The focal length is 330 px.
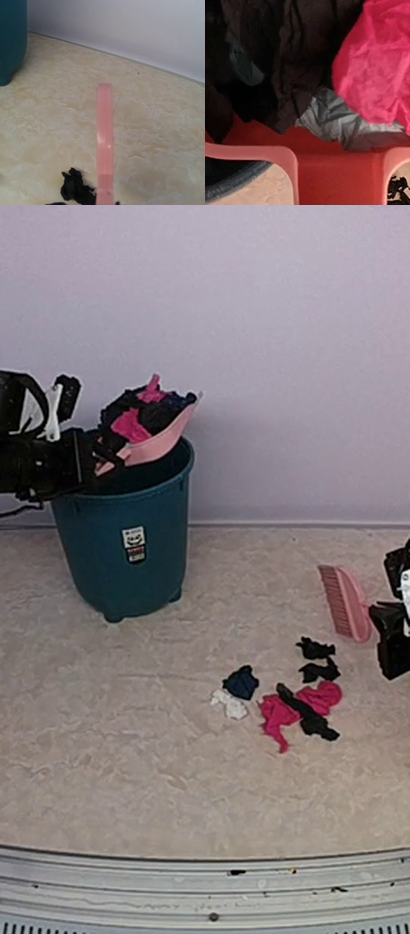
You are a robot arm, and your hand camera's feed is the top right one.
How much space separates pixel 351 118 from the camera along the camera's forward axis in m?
0.088

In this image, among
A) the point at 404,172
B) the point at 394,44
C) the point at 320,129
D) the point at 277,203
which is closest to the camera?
the point at 394,44

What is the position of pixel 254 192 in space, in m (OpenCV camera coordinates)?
(-0.072, 0.121, 0.430)

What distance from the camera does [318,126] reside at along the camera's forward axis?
0.299ft

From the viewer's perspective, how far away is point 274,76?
3.45 inches

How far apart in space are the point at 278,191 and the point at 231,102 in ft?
1.187

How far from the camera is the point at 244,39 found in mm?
89

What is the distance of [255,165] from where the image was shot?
0.160 meters

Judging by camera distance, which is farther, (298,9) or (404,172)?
(404,172)

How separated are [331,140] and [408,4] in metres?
0.043

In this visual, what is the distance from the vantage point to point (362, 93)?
2.90 inches

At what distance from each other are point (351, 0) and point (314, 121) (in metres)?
0.034

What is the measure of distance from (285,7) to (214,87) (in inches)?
1.54

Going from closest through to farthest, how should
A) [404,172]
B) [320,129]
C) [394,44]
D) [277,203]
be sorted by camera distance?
[394,44], [320,129], [277,203], [404,172]

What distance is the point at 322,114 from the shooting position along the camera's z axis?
0.090 m

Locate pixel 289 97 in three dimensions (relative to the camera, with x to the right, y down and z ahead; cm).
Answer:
(-0.5, -0.1, 8.7)

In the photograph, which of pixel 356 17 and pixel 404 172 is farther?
pixel 404 172

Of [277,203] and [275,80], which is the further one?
[277,203]

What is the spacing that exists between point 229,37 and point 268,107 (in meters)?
0.024

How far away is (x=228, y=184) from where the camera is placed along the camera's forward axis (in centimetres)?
15.1

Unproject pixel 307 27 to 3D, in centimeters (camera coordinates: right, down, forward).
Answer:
(0.0, -1.8, 7.8)

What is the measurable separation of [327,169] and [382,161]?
0.047 feet

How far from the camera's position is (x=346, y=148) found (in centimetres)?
9.0
